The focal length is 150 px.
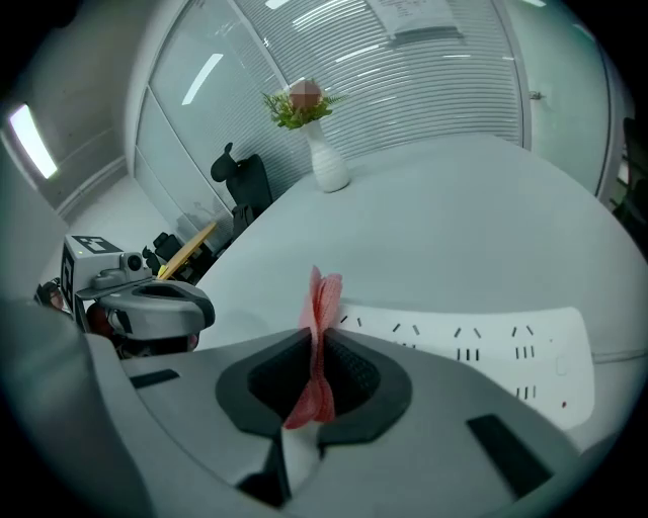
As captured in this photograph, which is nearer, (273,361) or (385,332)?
(273,361)

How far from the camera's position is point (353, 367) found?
6.8cm

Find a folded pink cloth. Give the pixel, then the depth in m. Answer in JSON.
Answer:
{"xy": [322, 304], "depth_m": 0.104}

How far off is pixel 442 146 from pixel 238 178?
123.2 centimetres

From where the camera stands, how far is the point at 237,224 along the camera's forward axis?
1.056 m

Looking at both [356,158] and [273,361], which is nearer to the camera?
[273,361]

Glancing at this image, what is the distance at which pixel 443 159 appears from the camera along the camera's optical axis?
0.330 metres

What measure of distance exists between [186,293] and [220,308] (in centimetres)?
19.1

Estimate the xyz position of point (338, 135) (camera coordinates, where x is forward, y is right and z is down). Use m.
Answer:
(0.688, 0.094, -0.627)

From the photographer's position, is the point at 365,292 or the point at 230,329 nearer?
the point at 365,292

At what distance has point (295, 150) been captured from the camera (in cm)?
85.2

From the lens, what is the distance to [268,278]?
27.5 cm

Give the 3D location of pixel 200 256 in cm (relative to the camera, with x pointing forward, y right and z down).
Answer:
(184.7, -170.1, 4.1)

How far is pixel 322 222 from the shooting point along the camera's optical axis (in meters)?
0.344

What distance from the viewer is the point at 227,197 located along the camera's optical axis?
1394mm

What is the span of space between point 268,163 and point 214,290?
3.239ft

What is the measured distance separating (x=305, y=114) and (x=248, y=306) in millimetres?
461

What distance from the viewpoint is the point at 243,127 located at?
0.820 meters

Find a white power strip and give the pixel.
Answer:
[477, 340]

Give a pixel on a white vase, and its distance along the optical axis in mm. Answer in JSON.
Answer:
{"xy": [329, 168], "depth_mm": 407}
